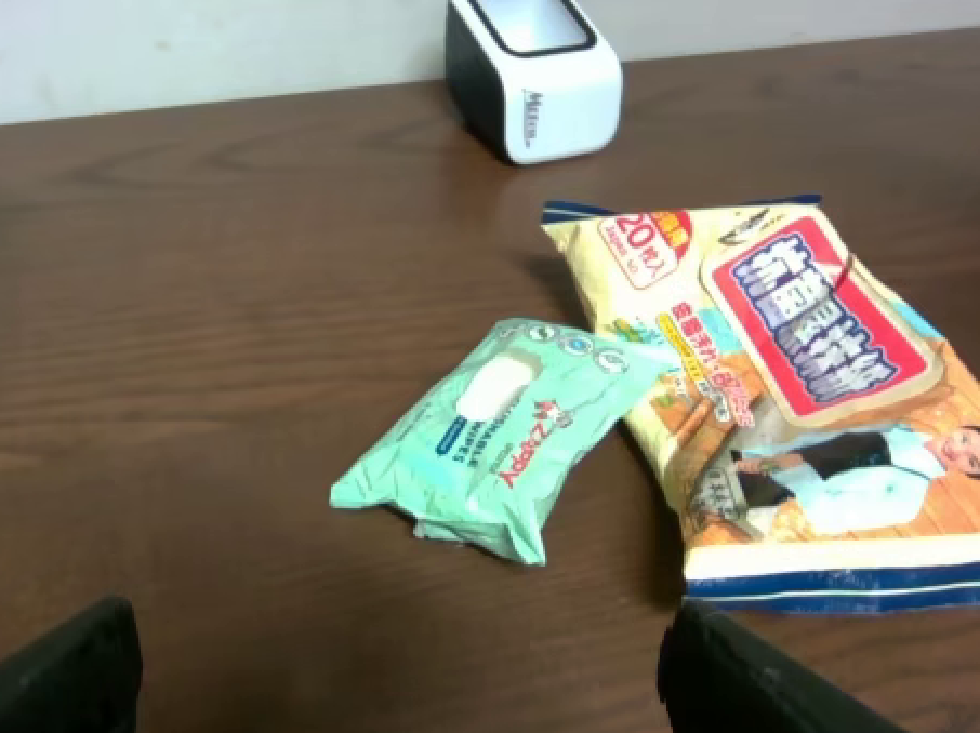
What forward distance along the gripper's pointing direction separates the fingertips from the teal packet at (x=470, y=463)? approximately 14.0 centimetres
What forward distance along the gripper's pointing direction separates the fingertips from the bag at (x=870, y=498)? approximately 10.2 centimetres
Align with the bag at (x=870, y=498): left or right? right
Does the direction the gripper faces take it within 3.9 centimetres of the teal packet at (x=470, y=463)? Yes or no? no
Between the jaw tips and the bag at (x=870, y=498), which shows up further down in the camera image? the jaw tips
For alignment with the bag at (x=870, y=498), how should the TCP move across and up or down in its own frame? 14.2 centimetres to the right, 4.8 centimetres down
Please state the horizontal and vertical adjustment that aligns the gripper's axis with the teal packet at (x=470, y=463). 2.6 centimetres to the right, 5.9 centimetres down
